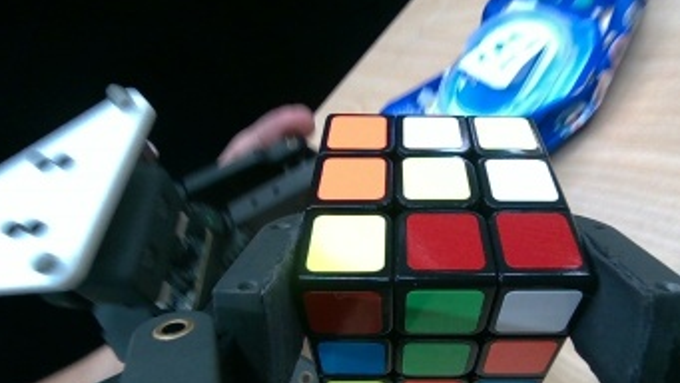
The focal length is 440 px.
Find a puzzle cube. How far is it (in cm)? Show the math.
Pixel: (439, 252)
Edges: (298, 258), (587, 263)
Apparent span = √((587 − 298)² + (263 − 258)²) = 289 px
True span ≈ 5.6 cm
Depth = focal length × true span / apparent span = 440 × 5.6 / 289 = 8.5 cm
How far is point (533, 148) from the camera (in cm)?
11.3
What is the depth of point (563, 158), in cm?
24.6
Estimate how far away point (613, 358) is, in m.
0.077
